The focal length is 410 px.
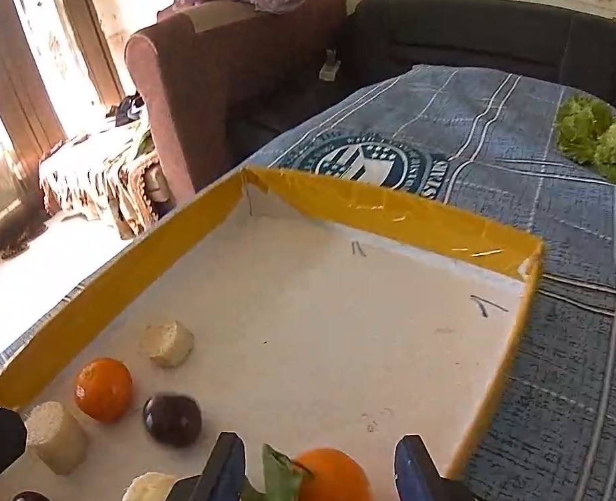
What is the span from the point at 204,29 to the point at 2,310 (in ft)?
5.525

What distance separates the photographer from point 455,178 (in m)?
0.312

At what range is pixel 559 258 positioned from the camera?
233mm

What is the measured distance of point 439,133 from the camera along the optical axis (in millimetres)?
404

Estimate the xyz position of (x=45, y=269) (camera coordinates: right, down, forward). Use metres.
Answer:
(-1.399, 0.031, 1.874)

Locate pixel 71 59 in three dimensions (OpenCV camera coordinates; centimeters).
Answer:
(-172.3, -152.4, 246.1)

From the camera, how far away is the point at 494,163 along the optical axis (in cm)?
34.7

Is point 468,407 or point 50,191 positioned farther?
point 50,191

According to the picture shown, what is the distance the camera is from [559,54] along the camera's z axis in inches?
41.26

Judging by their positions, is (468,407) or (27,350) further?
(27,350)

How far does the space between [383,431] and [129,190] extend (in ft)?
5.343

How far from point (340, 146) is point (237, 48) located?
105.6cm

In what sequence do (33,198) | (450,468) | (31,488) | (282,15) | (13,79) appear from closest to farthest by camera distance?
(450,468), (31,488), (282,15), (13,79), (33,198)

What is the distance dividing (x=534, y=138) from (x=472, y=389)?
316 millimetres

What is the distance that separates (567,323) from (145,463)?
240 mm

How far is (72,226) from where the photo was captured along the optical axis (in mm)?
2156

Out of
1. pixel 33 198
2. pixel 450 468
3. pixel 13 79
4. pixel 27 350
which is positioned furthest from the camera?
pixel 33 198

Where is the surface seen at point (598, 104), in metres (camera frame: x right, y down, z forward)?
(0.335, -0.195, 0.376)

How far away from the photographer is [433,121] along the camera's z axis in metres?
0.429

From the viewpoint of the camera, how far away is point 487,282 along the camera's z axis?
22.7cm

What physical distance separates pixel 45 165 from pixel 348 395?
2.555m

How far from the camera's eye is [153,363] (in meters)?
0.221

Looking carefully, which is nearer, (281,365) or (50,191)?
(281,365)
